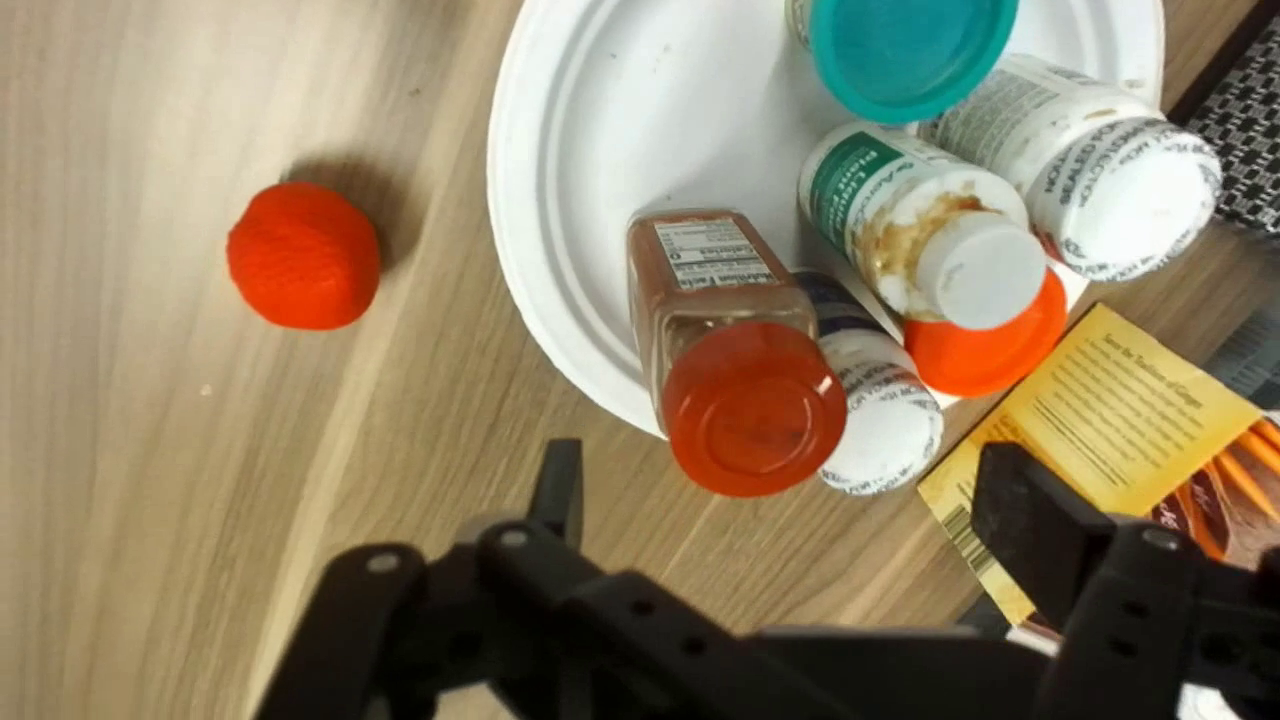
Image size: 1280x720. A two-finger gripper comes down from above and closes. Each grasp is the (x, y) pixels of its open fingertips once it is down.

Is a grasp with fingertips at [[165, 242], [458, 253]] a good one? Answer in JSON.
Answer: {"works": true}

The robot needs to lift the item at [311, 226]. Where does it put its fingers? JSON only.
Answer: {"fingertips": [[218, 180], [408, 299]]}

